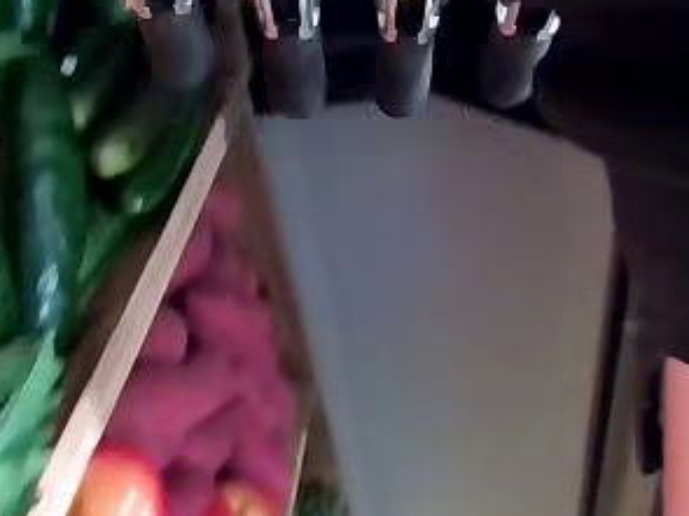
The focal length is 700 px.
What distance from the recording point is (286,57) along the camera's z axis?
0.559 ft

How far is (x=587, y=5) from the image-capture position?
0.185 ft

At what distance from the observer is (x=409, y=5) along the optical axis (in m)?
0.15

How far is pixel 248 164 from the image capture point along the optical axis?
66.7 centimetres

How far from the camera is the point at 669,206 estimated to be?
0.216 feet

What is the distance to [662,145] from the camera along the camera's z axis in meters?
0.06

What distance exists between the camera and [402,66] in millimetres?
168

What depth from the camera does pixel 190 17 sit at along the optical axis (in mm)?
157

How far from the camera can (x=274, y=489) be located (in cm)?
60.9
